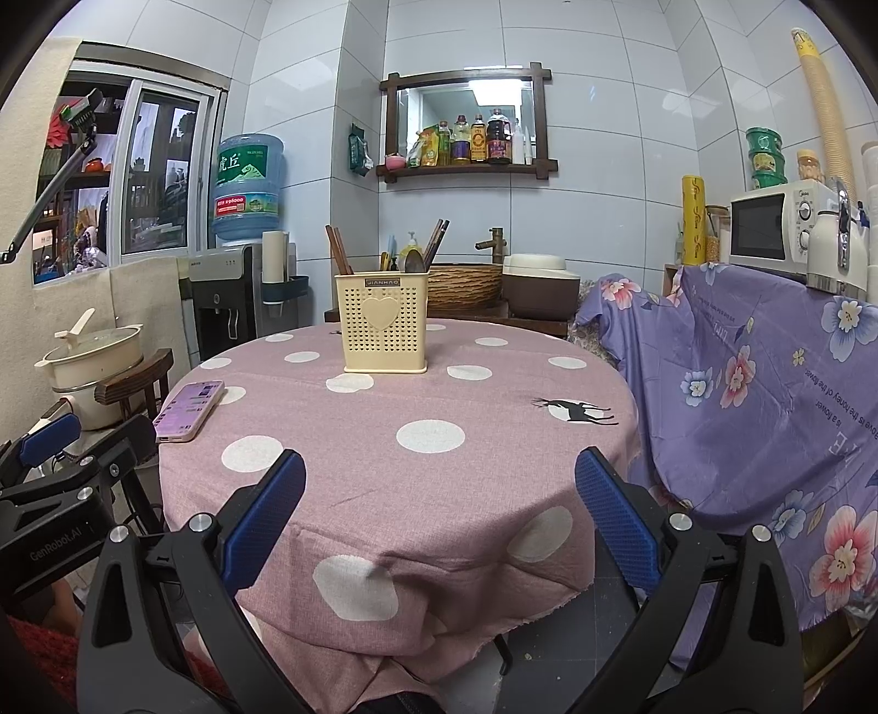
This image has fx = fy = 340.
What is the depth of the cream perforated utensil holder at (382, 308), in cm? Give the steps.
Real size ≈ 13.1 cm
Opposite edges: (341, 321), (425, 322)
Size in the image = √((425 - 341)² + (322 - 321)²) = 84 px
Distance = focal length · real size / size in the image = 340 · 13.1 / 84 = 53.0 cm
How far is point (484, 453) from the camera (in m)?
0.313
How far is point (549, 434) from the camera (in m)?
0.345
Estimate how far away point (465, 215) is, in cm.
135.2
